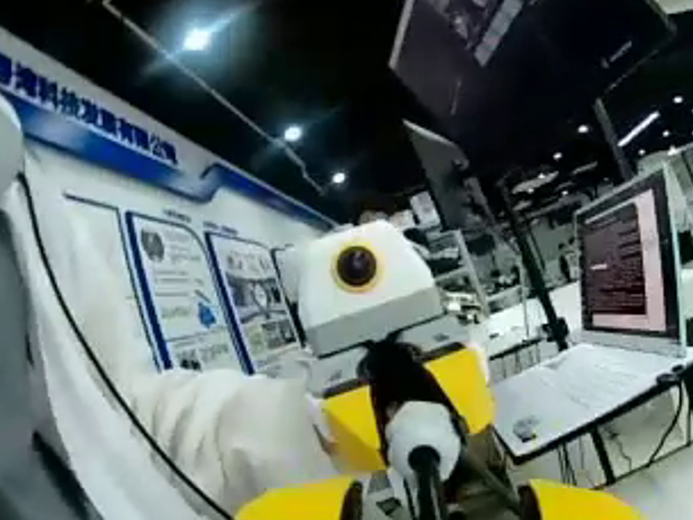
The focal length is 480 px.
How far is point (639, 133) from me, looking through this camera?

roughly 4484 mm

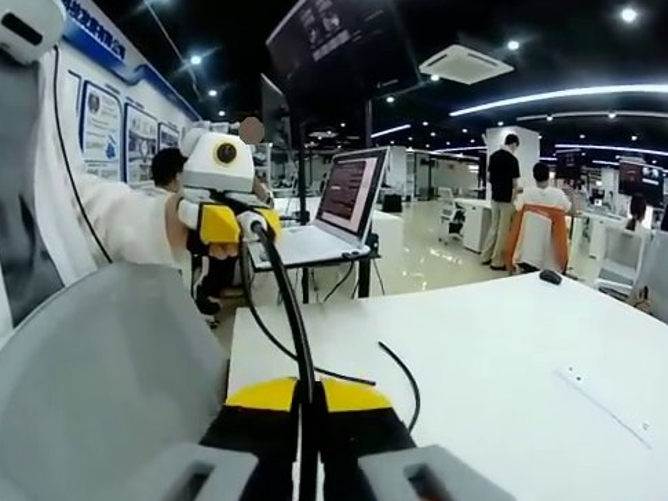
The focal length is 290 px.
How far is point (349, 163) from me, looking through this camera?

roughly 802 mm

